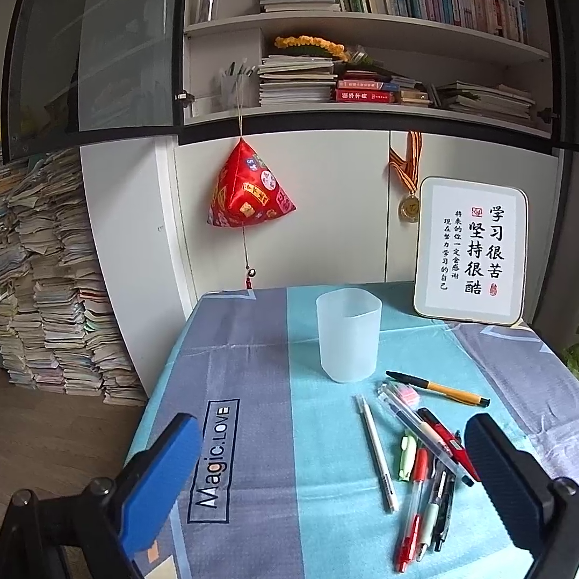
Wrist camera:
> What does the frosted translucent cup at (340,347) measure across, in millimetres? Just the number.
70
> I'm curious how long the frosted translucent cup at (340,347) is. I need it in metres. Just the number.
0.117
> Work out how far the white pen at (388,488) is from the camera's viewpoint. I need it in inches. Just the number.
10.6
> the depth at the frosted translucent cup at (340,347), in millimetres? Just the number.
378
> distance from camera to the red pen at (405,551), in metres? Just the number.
0.213
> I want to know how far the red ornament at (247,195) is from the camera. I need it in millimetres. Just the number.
602
